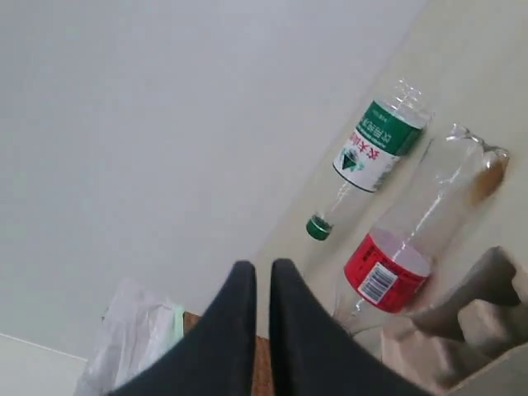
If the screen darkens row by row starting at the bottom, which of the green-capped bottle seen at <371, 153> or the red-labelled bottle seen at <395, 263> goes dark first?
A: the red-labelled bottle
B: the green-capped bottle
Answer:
A: the red-labelled bottle
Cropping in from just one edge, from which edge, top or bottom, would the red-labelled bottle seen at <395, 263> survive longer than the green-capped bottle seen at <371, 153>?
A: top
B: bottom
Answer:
A: top
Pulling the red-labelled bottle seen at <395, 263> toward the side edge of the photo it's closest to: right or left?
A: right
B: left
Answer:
A: right
